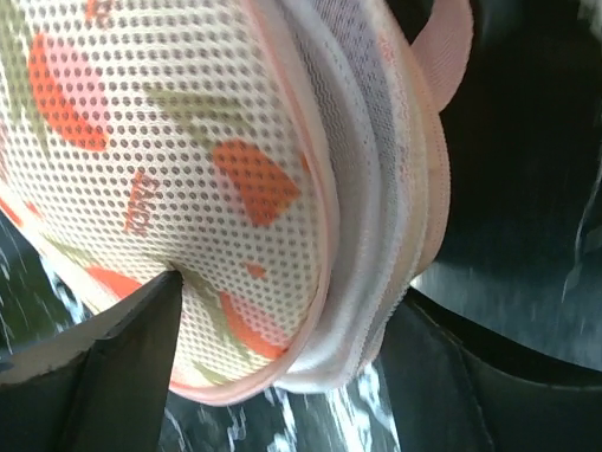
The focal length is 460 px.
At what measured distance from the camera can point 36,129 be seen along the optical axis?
0.122 meters

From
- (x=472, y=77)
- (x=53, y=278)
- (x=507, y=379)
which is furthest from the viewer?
(x=53, y=278)

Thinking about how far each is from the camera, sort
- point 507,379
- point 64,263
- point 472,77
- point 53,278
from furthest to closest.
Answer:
point 53,278 → point 64,263 → point 472,77 → point 507,379

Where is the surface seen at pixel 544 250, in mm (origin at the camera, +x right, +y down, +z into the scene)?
(71, 7, 139)

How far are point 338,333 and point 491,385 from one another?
6.3cm

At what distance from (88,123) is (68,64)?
0.015m

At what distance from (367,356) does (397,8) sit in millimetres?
99

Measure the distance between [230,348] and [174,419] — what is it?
160 mm

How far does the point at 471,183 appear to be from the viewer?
0.462 ft

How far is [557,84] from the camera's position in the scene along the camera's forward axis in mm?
121

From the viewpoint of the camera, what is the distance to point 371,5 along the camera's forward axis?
94mm

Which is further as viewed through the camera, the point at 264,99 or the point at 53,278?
the point at 53,278

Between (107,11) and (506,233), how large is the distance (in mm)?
124

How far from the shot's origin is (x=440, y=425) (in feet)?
0.291

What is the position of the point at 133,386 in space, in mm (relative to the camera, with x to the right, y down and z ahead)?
(-37, 35, 100)

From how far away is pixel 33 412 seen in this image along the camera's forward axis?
2.35 inches

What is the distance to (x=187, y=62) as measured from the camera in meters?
0.100

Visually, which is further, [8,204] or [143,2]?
[8,204]

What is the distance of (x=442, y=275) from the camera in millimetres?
157

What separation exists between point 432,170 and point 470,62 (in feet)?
0.137

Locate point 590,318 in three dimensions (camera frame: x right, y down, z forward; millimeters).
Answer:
(86, 28, 140)

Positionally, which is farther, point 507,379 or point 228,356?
point 228,356

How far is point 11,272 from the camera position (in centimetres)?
30.1
